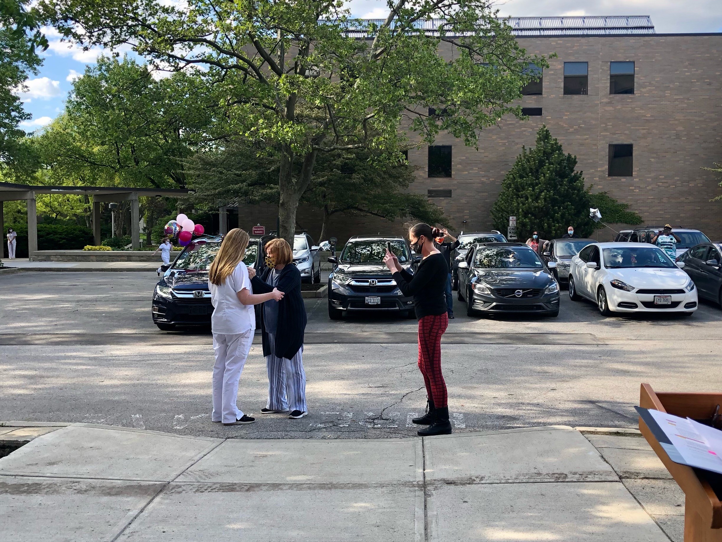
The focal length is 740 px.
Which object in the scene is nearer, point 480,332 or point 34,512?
point 34,512

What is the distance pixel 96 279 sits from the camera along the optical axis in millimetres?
26979

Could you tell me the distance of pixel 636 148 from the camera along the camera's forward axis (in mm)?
39605

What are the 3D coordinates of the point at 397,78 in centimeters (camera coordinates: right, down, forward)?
(86, -449, 1710)

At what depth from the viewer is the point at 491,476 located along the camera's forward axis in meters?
5.19

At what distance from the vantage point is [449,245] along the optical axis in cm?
1792

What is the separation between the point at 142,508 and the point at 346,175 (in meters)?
29.8

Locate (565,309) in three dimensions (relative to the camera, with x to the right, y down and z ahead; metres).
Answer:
(4.65, 0.87, 16.70)

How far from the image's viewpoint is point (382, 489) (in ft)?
16.5

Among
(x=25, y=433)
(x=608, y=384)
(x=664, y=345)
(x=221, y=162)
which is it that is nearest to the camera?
(x=25, y=433)

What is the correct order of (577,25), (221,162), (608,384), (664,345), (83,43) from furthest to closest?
(577,25)
(221,162)
(83,43)
(664,345)
(608,384)

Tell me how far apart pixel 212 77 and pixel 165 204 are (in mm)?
35637

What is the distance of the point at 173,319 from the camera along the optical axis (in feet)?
43.9

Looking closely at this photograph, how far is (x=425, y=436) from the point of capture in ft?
21.0

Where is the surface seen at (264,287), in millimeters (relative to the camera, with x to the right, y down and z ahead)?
(-936, 159, 7143)

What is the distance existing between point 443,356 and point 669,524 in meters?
6.31

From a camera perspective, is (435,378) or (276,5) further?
(276,5)

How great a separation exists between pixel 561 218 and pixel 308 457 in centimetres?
3195

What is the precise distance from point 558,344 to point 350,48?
335 inches

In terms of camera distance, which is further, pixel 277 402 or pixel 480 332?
pixel 480 332

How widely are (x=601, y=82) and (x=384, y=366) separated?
34134 mm

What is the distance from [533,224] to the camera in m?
36.1

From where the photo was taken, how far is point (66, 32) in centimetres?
1733
